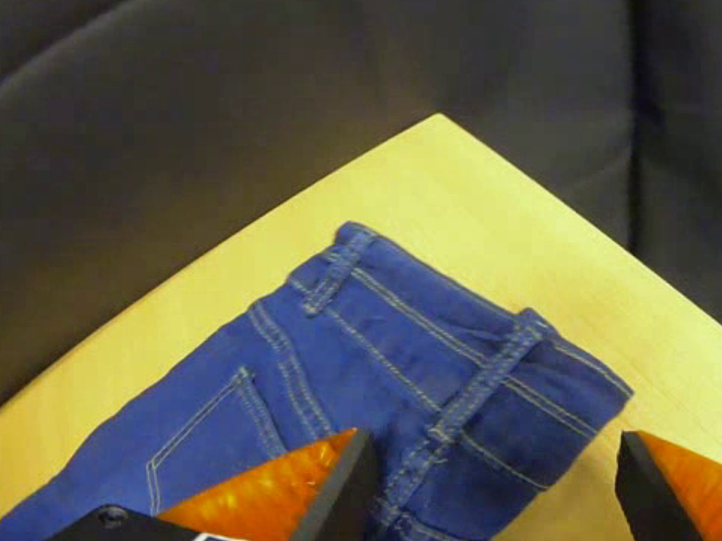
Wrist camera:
**How far does the camera sit from the point at (556, 56)?**
It's roughly 36.9 centimeters from the lens.

**How far does the camera sit from the point at (676, 124)?**
It's roughly 40.2 centimeters from the lens.

**How far does the camera sit from the point at (397, 155)?**
It's roughly 36.5 centimeters from the lens.

**How far does the camera sit from the point at (605, 323)?**
It's roughly 21.7 centimeters from the lens.

**How far does the camera sit from the point at (398, 157)?**
It's roughly 36.3 centimeters from the lens.

**How far does the camera sit from the point at (156, 324)?**
It's roughly 36.0 centimeters from the lens.

